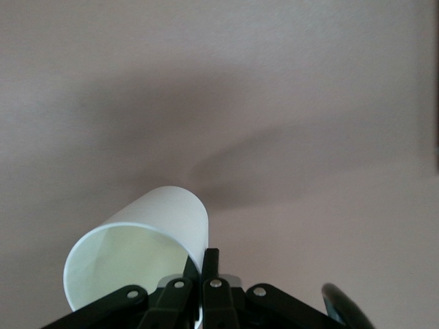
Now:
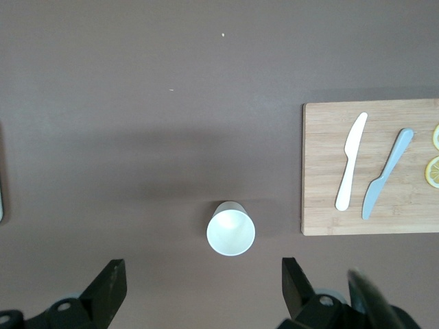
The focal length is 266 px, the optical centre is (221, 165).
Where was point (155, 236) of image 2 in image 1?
hidden
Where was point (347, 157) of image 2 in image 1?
out of view
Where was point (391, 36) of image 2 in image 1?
out of view
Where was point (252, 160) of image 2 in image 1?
[324, 51]
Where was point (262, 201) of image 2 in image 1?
[356, 134]
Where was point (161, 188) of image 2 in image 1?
[152, 160]
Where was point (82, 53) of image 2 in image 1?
out of view
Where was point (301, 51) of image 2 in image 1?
out of view
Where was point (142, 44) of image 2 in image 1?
out of view
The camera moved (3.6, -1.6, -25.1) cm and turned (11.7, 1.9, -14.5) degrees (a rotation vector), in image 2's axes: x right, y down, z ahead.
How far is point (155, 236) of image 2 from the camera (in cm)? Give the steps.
Same point in image 1: hidden, so can't triangulate
Depth by eye ~ 50.5 cm
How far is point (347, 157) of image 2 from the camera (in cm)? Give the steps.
Same point in image 1: out of view, so can't triangulate
Depth by eye ~ 46.2 cm
